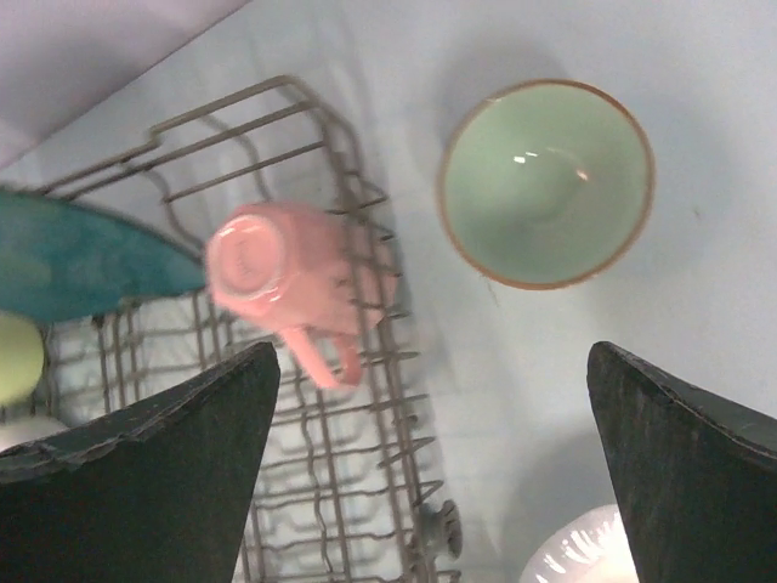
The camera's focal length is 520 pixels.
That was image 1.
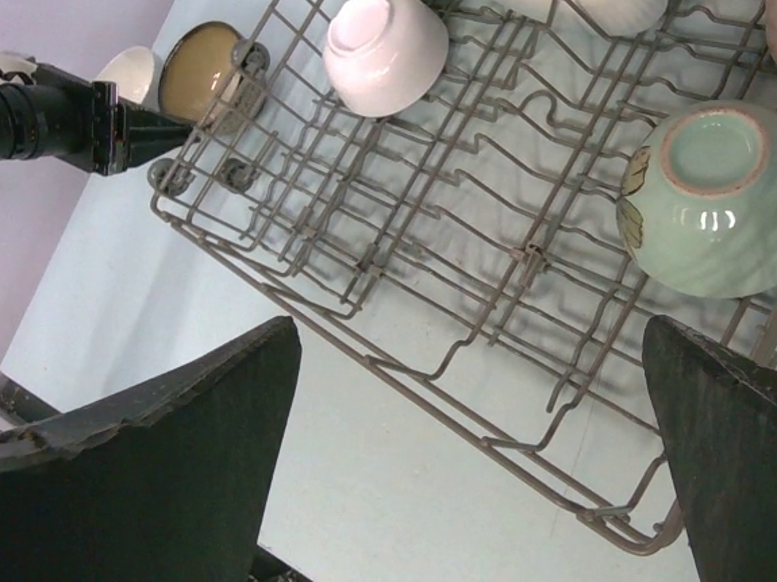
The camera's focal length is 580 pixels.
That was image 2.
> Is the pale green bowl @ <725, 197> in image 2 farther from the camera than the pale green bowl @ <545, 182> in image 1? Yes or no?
No.
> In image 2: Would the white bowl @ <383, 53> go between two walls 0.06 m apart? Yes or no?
No.
